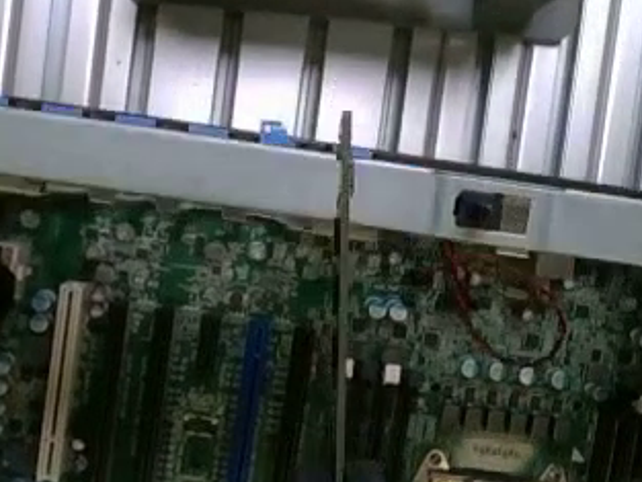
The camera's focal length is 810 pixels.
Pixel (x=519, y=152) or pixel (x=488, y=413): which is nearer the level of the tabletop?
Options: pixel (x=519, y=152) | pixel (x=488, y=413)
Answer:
pixel (x=519, y=152)
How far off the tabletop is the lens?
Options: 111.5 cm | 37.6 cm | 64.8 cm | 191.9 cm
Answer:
37.6 cm
